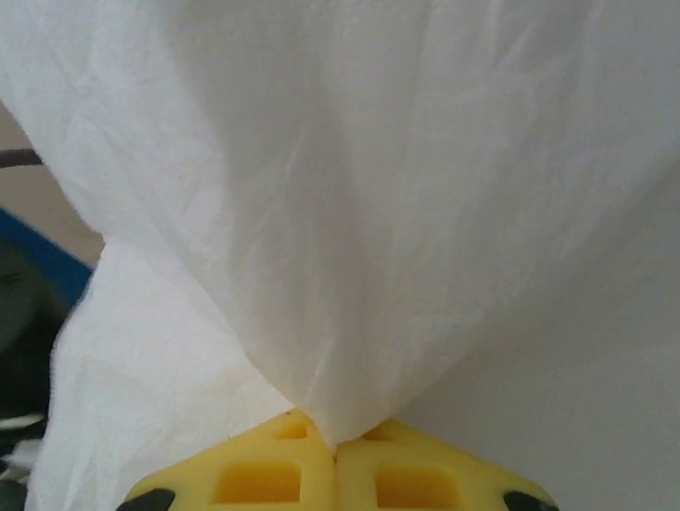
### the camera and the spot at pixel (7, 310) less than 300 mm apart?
yes

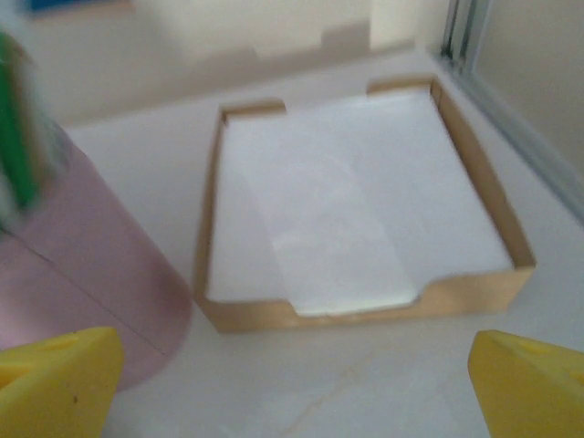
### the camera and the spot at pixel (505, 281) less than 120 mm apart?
no

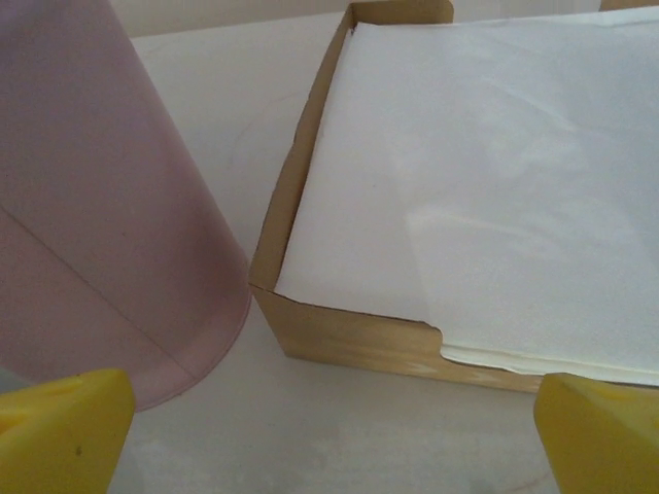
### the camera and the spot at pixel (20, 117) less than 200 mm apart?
yes

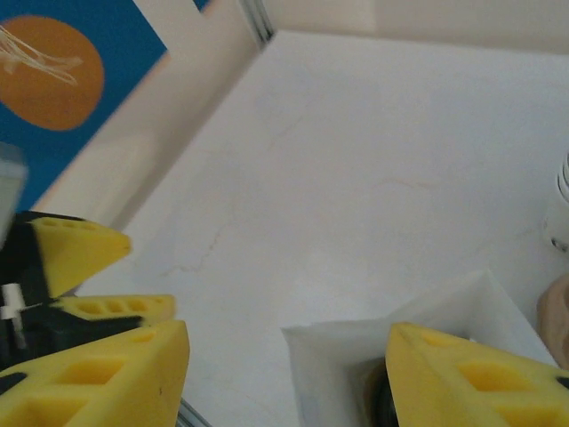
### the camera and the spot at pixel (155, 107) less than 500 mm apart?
no

